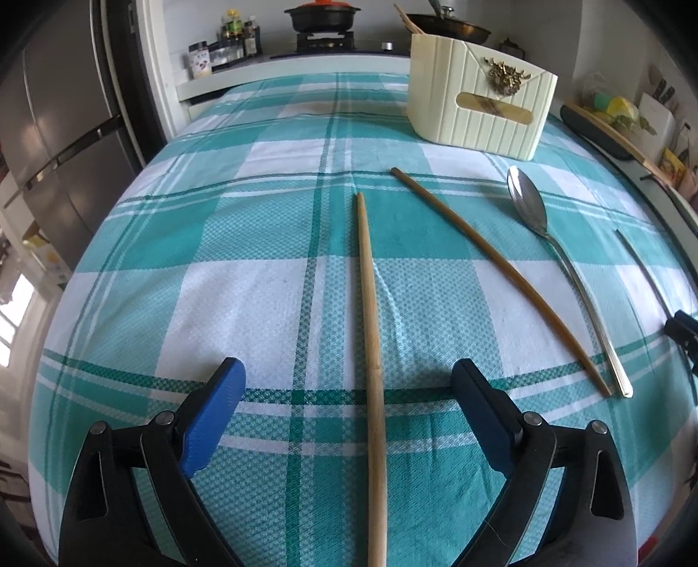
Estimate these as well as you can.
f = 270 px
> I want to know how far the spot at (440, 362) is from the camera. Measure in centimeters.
Approximately 11.5 cm.
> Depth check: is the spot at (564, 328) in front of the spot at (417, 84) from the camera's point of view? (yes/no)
Yes
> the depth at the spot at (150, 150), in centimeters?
Estimated at 52.9 cm.
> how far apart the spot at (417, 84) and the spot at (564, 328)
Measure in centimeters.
Just about 28.9 cm.
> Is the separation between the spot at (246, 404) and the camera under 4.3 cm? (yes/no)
No
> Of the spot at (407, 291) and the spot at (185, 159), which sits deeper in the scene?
I think the spot at (185, 159).
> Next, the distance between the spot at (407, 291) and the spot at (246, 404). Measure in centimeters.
Around 9.7 cm, point to point.
